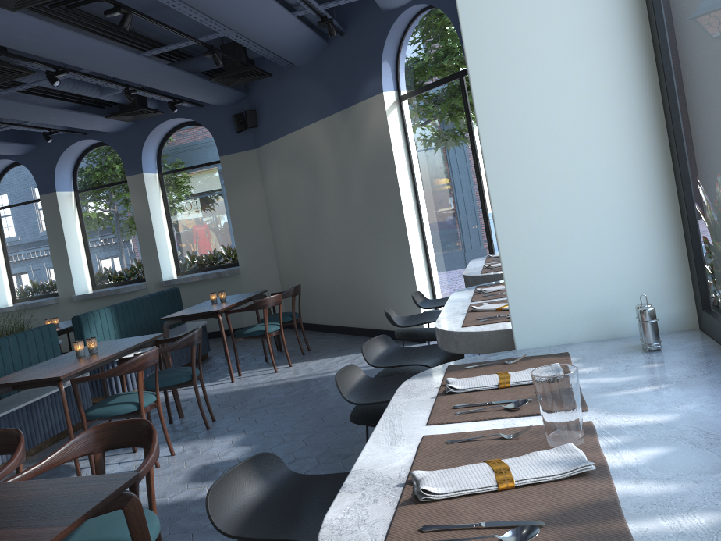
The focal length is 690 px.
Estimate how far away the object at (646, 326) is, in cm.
173.2
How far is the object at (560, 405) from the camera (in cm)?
120.5
